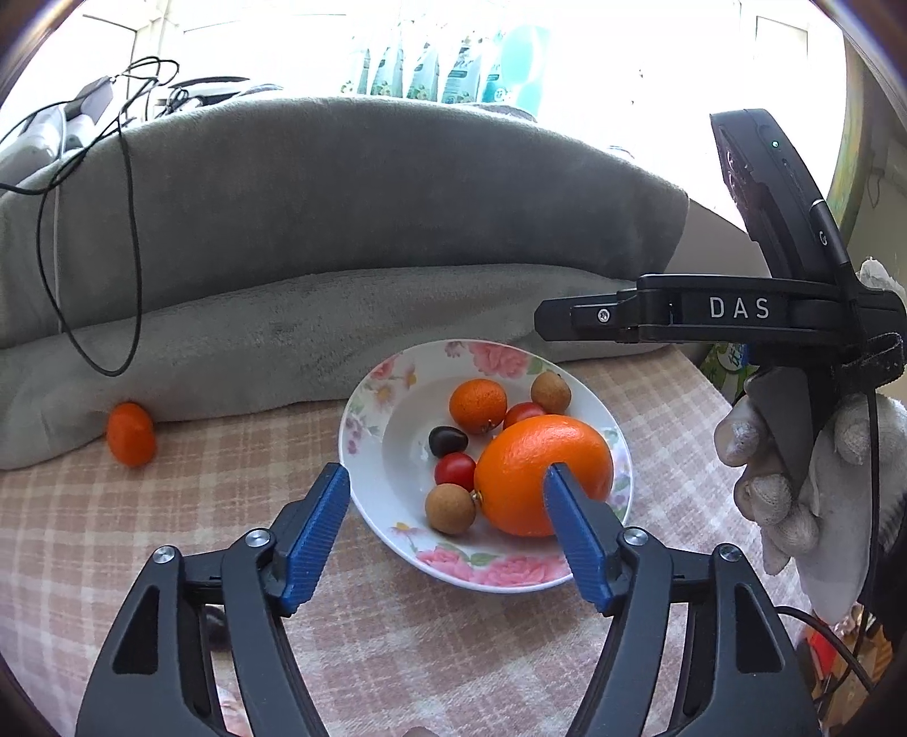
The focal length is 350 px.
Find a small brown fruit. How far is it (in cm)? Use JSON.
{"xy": [549, 392], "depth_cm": 22.5}
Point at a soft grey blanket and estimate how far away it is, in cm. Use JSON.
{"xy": [313, 239], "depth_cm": 21.0}
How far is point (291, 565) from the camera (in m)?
0.07
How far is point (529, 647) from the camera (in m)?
0.14
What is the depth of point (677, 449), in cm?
25.8
